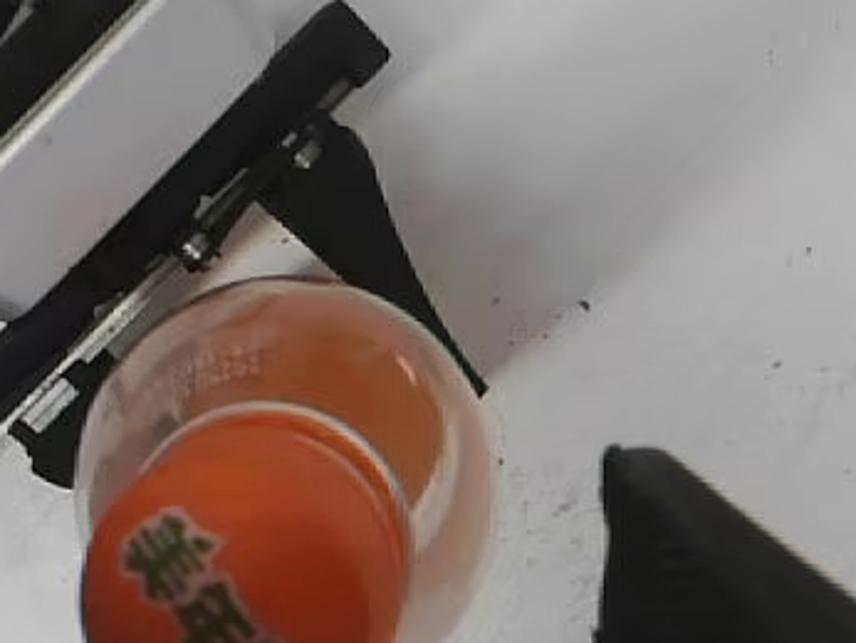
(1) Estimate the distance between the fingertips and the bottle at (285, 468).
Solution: 0.010 meters.
